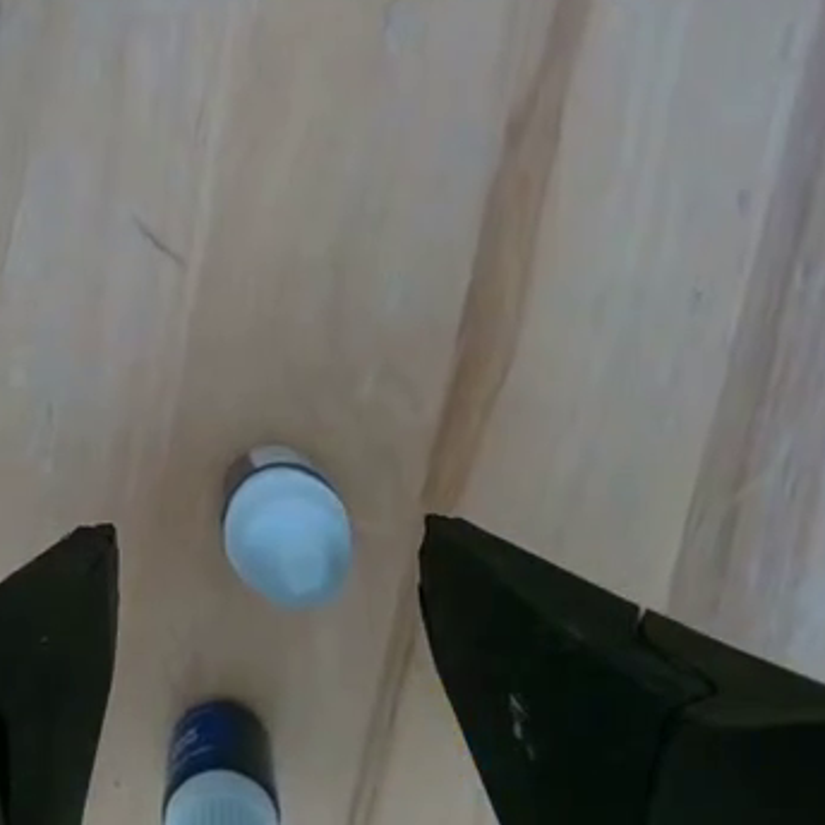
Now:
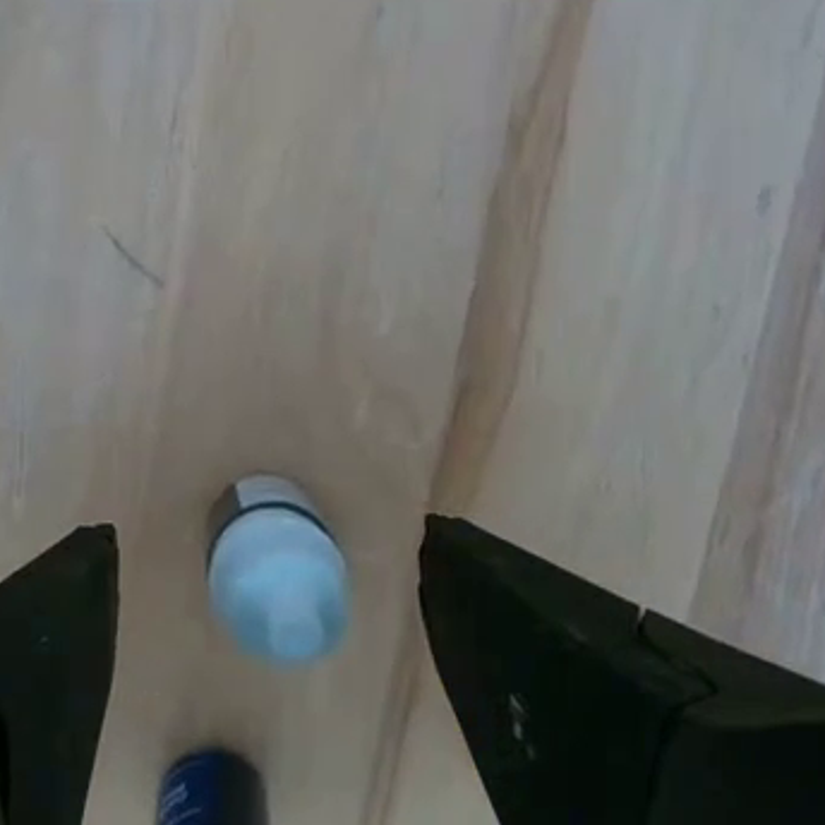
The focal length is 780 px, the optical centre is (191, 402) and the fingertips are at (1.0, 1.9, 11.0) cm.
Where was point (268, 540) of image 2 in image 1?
[279, 495]
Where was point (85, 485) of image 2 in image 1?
[108, 451]
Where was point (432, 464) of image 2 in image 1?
[431, 438]
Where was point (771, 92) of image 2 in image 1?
[751, 99]
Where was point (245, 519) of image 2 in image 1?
[258, 477]
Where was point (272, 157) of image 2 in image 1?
[288, 151]
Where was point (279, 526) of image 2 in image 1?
[289, 482]
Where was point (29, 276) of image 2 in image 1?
[62, 258]
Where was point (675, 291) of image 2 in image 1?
[659, 283]
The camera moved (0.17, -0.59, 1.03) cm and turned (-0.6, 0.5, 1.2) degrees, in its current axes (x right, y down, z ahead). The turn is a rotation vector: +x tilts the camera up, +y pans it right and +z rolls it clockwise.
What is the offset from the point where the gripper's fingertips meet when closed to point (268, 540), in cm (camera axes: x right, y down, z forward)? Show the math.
In image 1: (279, 495)
Lens distortion: small
With the camera's turn undone = (279, 495) rotated by (0.6, -0.5, -1.2) degrees = (274, 485)
Shift in y = 485 - 540 = -55 px
Pixels from centre = 485 - 402 = 83 px
Depth = (focal length · move down - pixels from centre · move ahead) / shift = (780 · (-0.59) - 83 · 1.03) / (-55) = (-460.2 - 85.49) / (-55) = -545.69 / (-55) = 9.9 cm
Right of the camera = (x - centre x) · depth / focal length = (268 - 191) · 9.9 / 780 = 1.0 cm
Down from the camera = (y - centre y) · depth / focal length = (540 - 402) · 9.9 / 780 = 1.8 cm
From the fingertips = (right, down, depth) - fingertips = (1.0, 1.8, 9.9) - (1.0, 1.9, 11.0) = (0.0, -0.1, -1.1) cm
If I closed now, would that point be between the fingertips? yes
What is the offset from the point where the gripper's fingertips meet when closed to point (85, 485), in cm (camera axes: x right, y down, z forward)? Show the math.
In image 1: (108, 451)
Lens distortion: small
With the camera's turn undone = (108, 451) rotated by (0.6, -0.5, -1.2) degrees = (102, 445)
Shift in y = 445 - 485 = -40 px
Pixels from centre = 445 - 402 = 43 px
Depth = (focal length · move down - pixels from centre · move ahead) / shift = (780 · (-0.59) - 43 · 1.03) / (-40) = (-460.2 - 44.29) / (-40) = -504.49 / (-40) = 12.6 cm
Right of the camera = (x - centre x) · depth / focal length = (85 - 191) · 12.6 / 780 = -1.7 cm
Down from the camera = (y - centre y) · depth / focal length = (485 - 402) · 12.6 / 780 = 1.3 cm
From the fingertips = (right, down, depth) - fingertips = (-1.7, 1.3, 12.6) - (1.0, 1.9, 11.0) = (-2.7, -0.6, 1.6) cm
If I closed now, would that point be between the fingertips? no
